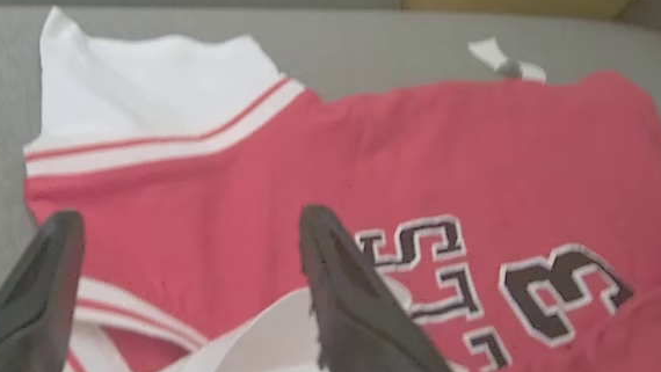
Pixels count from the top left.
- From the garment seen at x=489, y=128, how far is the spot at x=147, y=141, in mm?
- My estimate is 222 mm.
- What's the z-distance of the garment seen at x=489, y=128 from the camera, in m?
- 0.380 m, roughly.
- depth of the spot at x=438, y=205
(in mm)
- The depth is 312 mm.
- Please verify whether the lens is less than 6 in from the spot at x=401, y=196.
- nope
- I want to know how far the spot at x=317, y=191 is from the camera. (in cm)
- The camera is 27.9 cm from the spot at x=317, y=191.
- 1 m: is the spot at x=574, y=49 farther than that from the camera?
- nope
